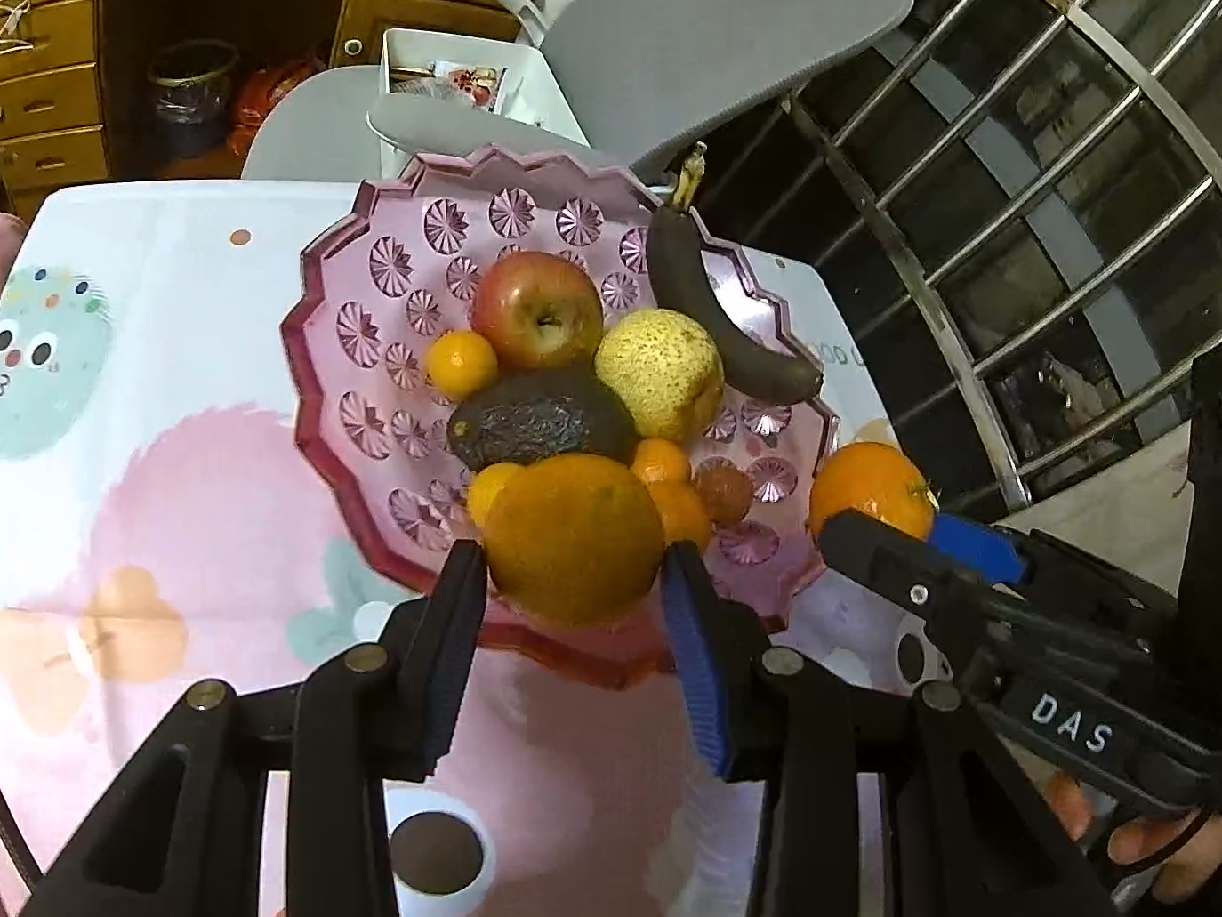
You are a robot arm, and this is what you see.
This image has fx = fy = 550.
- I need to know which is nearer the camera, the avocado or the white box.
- the avocado
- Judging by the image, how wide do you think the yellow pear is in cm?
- ~5.3 cm
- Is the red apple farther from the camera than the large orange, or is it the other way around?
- the red apple
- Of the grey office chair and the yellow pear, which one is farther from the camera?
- the grey office chair
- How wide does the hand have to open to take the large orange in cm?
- ~3.7 cm
